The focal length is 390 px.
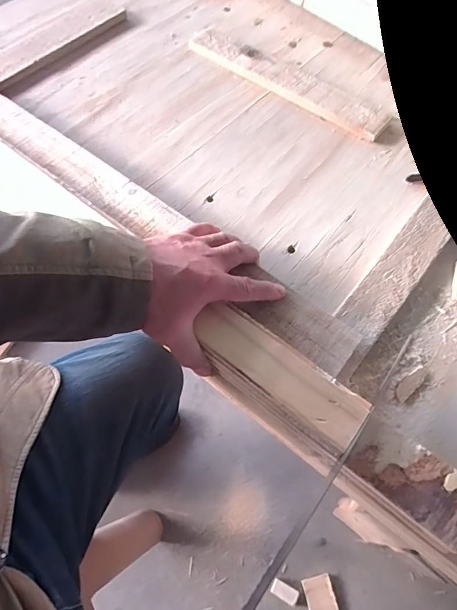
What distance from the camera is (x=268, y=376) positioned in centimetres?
35.4

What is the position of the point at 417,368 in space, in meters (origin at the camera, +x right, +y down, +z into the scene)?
(0.199, 0.066, 0.412)

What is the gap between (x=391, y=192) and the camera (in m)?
0.538

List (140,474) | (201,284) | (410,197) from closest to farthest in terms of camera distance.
(201,284) < (410,197) < (140,474)

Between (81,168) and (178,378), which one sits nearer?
(81,168)

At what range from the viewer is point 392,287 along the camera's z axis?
446 mm

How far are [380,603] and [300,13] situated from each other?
1203 millimetres

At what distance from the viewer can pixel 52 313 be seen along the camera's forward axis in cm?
32.1

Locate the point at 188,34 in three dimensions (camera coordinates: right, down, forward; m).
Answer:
(-0.074, -0.493, 0.714)

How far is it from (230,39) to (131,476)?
0.912 metres

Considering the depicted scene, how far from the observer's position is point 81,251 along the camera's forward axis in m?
0.314

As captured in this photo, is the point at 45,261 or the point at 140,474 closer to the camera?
the point at 45,261

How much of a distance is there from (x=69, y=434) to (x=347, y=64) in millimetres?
738

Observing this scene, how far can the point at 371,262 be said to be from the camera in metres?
0.479

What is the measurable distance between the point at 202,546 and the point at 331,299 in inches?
26.67

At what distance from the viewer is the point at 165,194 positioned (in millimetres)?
514

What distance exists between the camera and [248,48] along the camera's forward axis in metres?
0.677

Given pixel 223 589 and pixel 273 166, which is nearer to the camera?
pixel 273 166

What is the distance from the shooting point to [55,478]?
42.4cm

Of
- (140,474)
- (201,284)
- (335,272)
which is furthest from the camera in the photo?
(140,474)

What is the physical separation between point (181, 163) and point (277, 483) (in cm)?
72.7

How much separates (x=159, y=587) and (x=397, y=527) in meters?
0.662

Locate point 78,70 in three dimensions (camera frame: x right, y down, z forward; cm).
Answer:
(-24.1, -37.7, 63.1)
